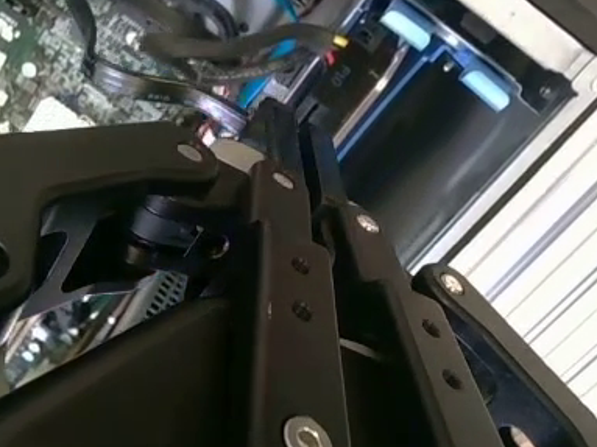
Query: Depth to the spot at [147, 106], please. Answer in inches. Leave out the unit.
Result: 13.5
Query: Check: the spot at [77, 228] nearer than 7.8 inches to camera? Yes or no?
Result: yes
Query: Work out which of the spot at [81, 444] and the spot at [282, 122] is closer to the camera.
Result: spot at [81, 444]
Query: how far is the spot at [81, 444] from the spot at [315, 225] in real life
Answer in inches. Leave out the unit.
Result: 3.0
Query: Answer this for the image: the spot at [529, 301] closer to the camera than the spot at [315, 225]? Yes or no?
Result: no
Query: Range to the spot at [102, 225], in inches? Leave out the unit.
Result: 4.2
